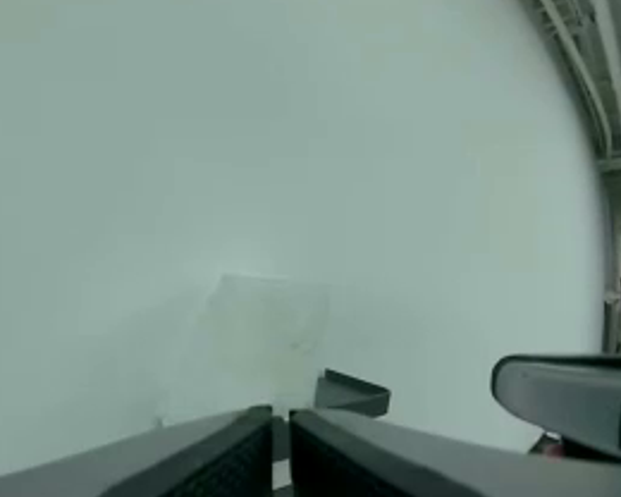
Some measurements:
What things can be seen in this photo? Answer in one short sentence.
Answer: There is a pale surface with a faint squarish patch, a pair of gripper fingers, a small dark angular object, a rounded grey object and some grey structure at the right edge.
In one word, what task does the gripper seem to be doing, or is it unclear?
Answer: Unclear
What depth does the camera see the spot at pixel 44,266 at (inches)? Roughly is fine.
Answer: Approximately 9 inches.
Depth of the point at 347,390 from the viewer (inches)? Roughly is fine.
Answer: I'd estimate 13 inches.
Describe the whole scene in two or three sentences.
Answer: A broad, pale greenish-white surface fills most of the view, with a faint, pale squarish patch on it. Dark-tipped gripper fingers reach in from the bottom edge, near a small dark angular object. A rounded grey object is at the lower right, and some grey structure shows beyond the surface's curved edge at the upper right.
